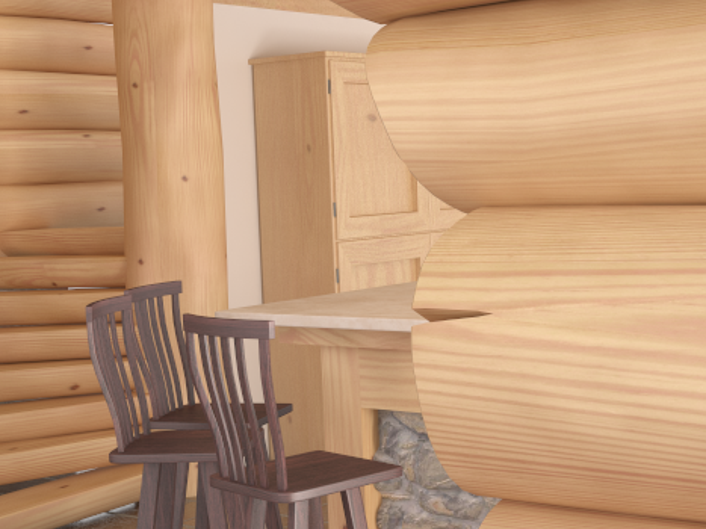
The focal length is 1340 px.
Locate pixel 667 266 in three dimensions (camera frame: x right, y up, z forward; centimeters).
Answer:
(42, 0, 177)

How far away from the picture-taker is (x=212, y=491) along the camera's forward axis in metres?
4.29

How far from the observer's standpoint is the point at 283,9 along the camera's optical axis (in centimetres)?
816

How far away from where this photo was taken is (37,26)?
27.1 feet

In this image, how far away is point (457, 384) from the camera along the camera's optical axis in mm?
1954

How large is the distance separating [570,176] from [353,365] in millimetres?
2423

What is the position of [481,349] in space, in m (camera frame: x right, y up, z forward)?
(0.18, -0.12, 1.91)

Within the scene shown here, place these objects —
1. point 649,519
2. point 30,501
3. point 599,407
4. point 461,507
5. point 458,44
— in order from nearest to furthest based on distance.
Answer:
point 599,407 < point 649,519 < point 458,44 < point 461,507 < point 30,501

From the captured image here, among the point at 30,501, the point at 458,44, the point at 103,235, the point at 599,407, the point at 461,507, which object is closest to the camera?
the point at 599,407

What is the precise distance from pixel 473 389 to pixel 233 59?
6.13 meters

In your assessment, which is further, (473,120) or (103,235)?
(103,235)

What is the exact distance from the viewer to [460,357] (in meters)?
1.94

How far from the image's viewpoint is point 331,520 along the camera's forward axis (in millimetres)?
4445

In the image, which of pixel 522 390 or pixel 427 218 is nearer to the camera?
pixel 522 390

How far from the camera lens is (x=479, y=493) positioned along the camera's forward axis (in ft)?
6.88

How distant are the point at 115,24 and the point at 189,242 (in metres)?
1.26

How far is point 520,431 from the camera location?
1910mm

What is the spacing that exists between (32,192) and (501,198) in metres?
6.52

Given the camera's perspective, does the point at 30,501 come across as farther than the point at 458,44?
Yes

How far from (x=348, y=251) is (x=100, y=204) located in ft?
6.01

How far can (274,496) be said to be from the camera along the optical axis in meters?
3.63

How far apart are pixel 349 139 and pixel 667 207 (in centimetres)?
593

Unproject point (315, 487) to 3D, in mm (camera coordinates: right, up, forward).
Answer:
(-99, -598, 3659)
